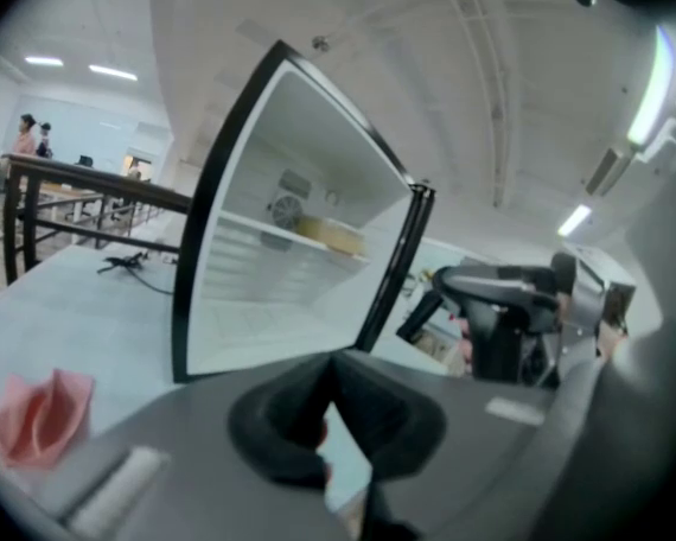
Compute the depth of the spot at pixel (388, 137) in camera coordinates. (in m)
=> 2.904 m
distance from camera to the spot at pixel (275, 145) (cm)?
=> 30.9 cm
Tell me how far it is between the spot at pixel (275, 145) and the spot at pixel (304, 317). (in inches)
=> 16.3 in
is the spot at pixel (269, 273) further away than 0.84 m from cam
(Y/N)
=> N
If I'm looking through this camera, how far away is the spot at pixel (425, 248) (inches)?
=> 177.1 in
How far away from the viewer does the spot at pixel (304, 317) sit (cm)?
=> 45.8 cm
